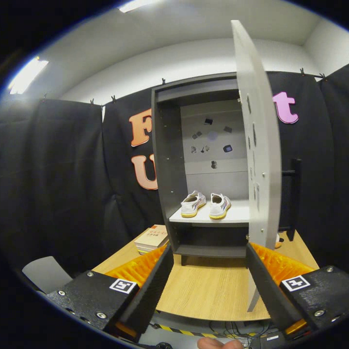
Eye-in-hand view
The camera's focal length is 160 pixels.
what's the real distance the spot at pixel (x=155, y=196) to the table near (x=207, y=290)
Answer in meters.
approx. 0.755 meters
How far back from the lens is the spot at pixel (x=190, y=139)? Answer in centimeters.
approx. 83.6 centimeters
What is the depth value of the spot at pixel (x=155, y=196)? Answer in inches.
approx. 42.6 inches
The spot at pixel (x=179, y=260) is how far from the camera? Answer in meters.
approx. 0.709 meters
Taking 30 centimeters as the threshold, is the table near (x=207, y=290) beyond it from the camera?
yes
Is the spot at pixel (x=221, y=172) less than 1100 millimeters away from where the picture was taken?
yes
